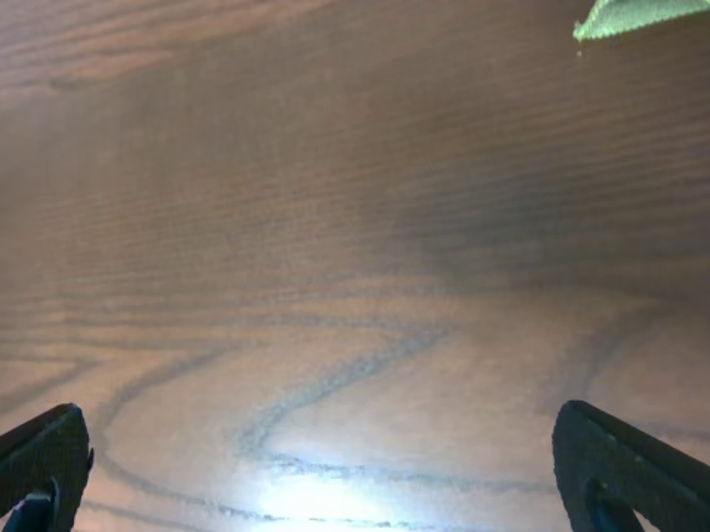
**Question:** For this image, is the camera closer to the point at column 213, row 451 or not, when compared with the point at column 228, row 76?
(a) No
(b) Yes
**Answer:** b

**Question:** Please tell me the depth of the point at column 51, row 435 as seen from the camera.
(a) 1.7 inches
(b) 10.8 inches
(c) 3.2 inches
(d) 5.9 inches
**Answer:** c

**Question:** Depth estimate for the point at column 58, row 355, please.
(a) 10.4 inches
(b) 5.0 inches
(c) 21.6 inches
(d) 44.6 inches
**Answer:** a

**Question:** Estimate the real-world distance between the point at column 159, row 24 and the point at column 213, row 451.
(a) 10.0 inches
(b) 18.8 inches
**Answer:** a

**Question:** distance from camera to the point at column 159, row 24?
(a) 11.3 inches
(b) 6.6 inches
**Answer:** a

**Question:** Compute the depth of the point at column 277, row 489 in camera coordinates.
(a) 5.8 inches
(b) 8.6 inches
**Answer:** b

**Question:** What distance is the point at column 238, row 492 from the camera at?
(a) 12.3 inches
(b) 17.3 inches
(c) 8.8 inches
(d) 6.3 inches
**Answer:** c

